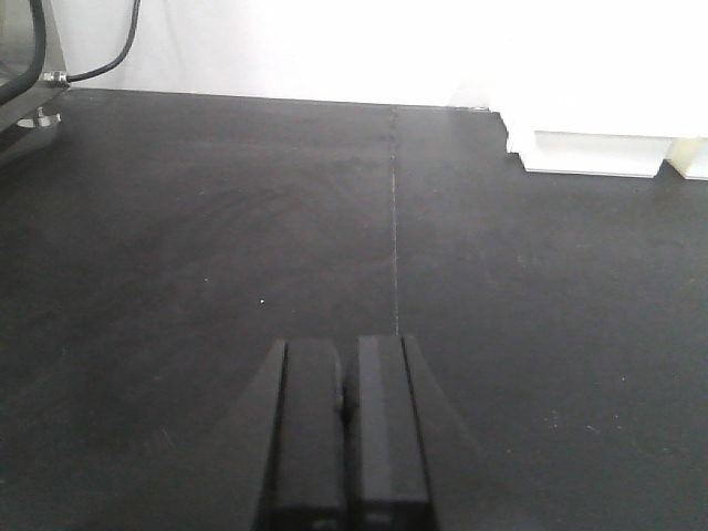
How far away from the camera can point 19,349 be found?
33.1cm

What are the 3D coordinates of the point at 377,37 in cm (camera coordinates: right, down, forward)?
(4.6, -26.4, 71.4)

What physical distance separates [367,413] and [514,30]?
2.276 ft

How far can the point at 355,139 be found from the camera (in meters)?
0.632

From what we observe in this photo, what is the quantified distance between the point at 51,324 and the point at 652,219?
0.486 metres

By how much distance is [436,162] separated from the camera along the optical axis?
1.913 ft

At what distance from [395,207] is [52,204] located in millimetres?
305

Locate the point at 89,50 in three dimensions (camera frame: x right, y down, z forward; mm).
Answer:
(-341, -255, 739)

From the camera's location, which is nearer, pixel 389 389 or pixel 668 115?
pixel 389 389

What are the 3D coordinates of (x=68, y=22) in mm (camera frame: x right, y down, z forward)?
(-359, -284, 719)

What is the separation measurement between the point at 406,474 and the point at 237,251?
366 mm

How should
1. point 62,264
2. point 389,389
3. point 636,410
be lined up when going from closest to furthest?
point 389,389 < point 636,410 < point 62,264

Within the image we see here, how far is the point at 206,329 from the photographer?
1.152 ft

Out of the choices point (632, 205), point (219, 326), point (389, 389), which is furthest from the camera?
point (632, 205)

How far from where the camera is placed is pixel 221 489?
0.067 metres

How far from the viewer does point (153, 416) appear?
0.955 feet

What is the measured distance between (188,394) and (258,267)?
12.6 cm

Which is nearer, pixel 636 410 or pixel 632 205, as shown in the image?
pixel 636 410

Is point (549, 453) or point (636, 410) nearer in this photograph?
point (549, 453)

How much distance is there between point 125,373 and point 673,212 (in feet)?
1.556

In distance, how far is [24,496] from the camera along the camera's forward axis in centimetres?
25.1

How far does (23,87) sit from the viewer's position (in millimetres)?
585

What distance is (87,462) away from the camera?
0.266 m
